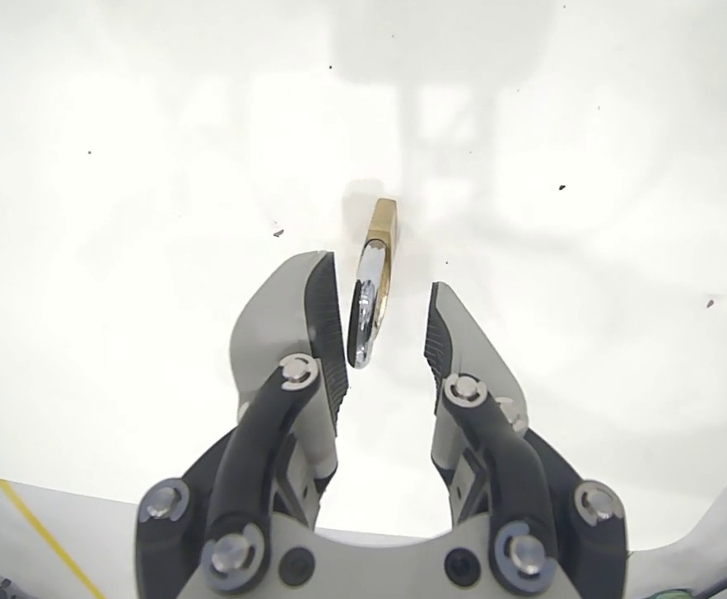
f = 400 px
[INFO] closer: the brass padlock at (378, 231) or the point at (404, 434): brass padlock at (378, 231)
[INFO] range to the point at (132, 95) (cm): 14.9
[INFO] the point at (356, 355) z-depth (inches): 4.8
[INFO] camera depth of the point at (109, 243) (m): 0.187
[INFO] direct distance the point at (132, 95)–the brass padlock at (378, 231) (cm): 10.8
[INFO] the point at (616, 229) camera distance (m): 0.155
